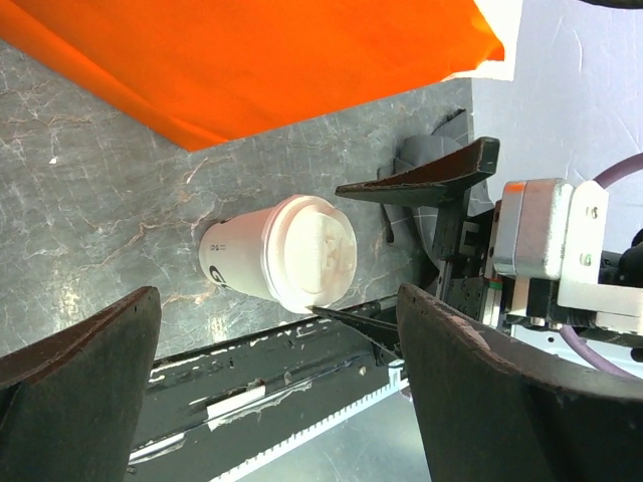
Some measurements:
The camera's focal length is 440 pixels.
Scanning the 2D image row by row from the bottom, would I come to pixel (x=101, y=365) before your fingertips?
Yes.
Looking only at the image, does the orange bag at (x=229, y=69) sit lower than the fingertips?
No.
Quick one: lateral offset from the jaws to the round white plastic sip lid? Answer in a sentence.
The left/right gap between the gripper fingers and the round white plastic sip lid measures 2.2 cm right.
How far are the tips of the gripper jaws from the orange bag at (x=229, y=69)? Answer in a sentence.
From the end effector fingertips to the orange bag it is 14.7 cm.
